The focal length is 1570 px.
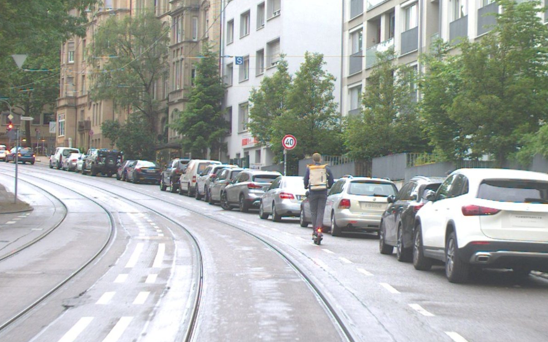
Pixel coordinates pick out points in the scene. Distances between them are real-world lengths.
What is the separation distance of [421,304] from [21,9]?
165 feet

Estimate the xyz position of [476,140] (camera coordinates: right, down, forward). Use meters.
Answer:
(5.79, -0.87, 44.74)

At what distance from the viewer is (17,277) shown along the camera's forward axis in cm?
2024

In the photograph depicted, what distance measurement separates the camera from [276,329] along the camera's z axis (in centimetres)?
1463

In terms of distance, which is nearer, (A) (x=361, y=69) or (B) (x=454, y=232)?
(B) (x=454, y=232)

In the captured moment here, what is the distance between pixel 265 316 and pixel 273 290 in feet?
10.2

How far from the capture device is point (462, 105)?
4220cm

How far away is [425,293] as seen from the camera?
61.8 feet

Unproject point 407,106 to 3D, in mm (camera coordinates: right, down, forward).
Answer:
(4749, -2283, 55800)

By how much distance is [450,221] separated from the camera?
74.9 feet

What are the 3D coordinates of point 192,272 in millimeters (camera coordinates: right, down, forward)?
(-1129, 1391, 21721)

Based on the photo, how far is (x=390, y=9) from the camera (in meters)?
74.0

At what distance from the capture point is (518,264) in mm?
21293

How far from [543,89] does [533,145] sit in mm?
1819

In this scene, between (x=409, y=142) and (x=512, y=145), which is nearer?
(x=512, y=145)

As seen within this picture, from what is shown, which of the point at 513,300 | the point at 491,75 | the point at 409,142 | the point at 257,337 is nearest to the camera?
the point at 257,337

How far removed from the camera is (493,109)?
1621 inches

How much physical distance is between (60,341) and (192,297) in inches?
161

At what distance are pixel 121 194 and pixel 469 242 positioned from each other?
160 feet

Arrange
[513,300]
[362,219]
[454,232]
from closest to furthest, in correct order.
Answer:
[513,300] → [454,232] → [362,219]

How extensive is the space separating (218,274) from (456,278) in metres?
3.27

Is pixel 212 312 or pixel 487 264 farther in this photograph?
pixel 487 264

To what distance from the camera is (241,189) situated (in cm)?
6194
